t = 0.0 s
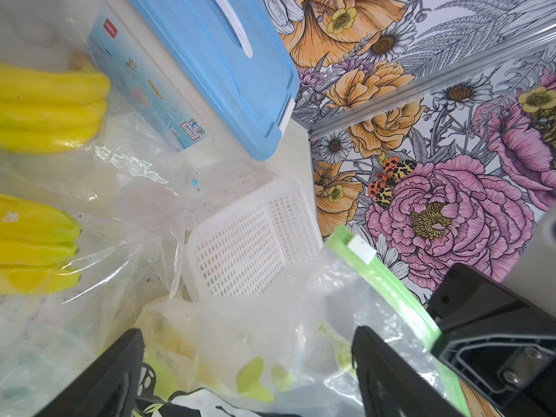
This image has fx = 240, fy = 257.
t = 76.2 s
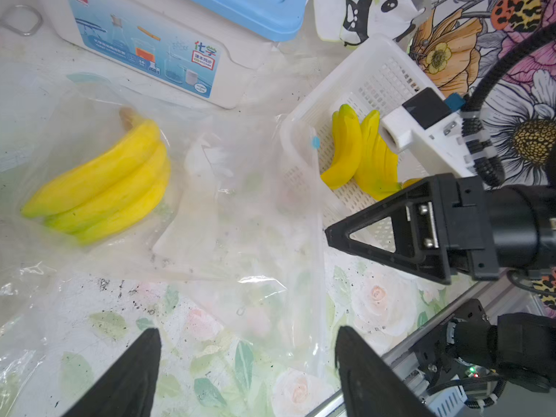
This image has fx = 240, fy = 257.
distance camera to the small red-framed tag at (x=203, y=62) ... 12 inches
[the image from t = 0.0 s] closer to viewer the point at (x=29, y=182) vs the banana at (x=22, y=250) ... The banana at (x=22, y=250)
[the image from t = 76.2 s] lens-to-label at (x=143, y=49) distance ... 12 inches
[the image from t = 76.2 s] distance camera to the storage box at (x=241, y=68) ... 13 inches
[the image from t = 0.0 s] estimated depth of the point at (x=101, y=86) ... 11 inches
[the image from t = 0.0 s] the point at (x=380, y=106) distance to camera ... 33 inches
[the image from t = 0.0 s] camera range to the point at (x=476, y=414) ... 25 inches
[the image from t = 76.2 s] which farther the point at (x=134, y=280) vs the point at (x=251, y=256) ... The point at (x=251, y=256)
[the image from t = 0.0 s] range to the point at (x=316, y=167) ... 39 inches
